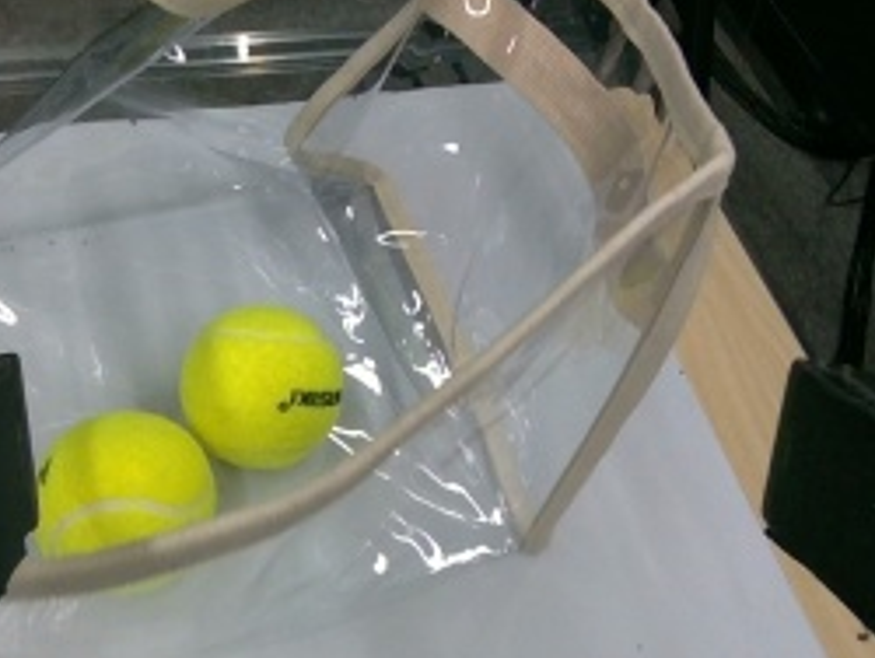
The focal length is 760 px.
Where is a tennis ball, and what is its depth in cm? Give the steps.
Position in the image: (260, 365)
Edge pixels: (180, 386), (341, 386)
Size in pixels = 341 - 180 = 161 px
Real size ≈ 6.6 cm
Distance from the camera = focal length * real size / size in pixels = 760 * 6.6 / 161 = 31.2 cm
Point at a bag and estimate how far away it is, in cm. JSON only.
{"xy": [456, 201], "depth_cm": 41.7}
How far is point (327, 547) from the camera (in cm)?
32.5
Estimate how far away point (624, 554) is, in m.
0.346
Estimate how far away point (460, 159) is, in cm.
43.1
